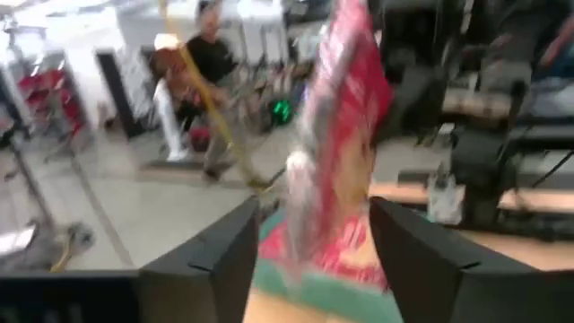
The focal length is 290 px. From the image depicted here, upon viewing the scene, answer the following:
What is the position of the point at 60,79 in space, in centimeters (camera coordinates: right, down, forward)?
(-371.0, -137.7, 465.8)

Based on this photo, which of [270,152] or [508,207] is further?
[270,152]

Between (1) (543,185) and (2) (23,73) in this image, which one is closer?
(1) (543,185)

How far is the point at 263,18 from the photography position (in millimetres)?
4751

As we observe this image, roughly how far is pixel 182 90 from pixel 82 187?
1.805 metres

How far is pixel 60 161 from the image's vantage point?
4.584 m

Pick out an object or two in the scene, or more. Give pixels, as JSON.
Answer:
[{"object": "packet", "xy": [345, 152]}]

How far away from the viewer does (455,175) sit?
505 mm

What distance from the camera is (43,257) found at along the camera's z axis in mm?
2154

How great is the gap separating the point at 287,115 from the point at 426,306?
4853 mm

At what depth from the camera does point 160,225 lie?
2.418 meters

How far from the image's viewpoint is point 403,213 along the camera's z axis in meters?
0.089

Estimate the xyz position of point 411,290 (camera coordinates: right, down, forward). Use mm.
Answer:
(33, 34, 77)

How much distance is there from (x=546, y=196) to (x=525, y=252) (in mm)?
200

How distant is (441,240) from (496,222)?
0.518 metres

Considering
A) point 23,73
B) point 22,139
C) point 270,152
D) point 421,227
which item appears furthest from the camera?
point 23,73

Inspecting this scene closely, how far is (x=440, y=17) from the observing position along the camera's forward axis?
232mm

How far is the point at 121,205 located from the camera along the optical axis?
9.536 ft
